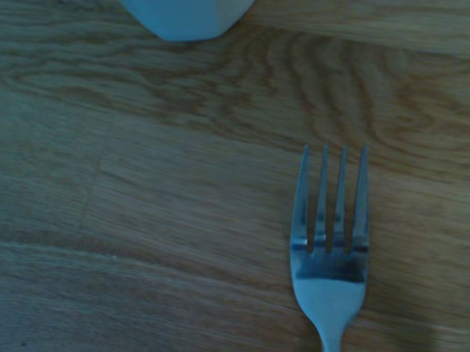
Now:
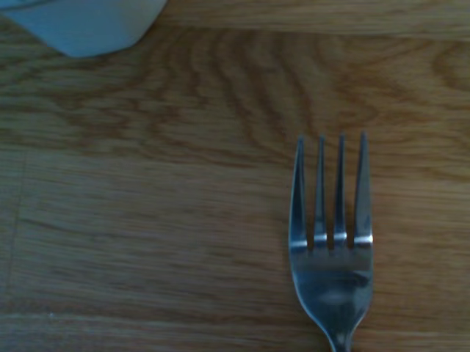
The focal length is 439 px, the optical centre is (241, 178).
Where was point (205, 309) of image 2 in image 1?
[251, 274]
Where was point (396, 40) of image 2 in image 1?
[456, 60]
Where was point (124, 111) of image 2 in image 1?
[203, 91]
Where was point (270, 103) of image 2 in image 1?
[334, 100]
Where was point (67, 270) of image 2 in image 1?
[133, 221]
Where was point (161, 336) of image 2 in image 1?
[208, 291]
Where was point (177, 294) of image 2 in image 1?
[227, 256]
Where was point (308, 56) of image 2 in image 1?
[374, 63]
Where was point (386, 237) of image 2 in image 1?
[429, 235]
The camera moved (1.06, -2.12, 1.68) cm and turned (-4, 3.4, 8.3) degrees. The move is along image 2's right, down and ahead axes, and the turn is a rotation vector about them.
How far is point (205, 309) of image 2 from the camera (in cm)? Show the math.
Same point in image 1: (251, 274)
Lens distortion: small
Corrected for the turn = (251, 274) rotated by (4, -3.4, -8.3) degrees = (236, 242)
Disparity in y = 242 - 309 = -67 px
Pixels from centre = 242 - 178 = 64 px
Depth = (focal length * move down - pixels from centre * move ahead) / disparity = (439 * (-2.12) - 64 * 1.68) / (-67) = (-930.68 - 107.52) / (-67) = -1038.2 / (-67) = 15.5 cm
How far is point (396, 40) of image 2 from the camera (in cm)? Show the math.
Same point in image 1: (456, 60)
Lens distortion: small
Corrected for the turn = (456, 60) rotated by (4, -3.4, -8.3) degrees = (408, 2)
Disparity in y = 2 - 40 = -38 px
Pixels from centre = 2 - 178 = -176 px
Depth = (focal length * move down - pixels from centre * move ahead) / disparity = (439 * (-2.12) - (-176) * 1.68) / (-38) = (-930.68 - (-295.68)) / (-38) = -635 / (-38) = 16.7 cm
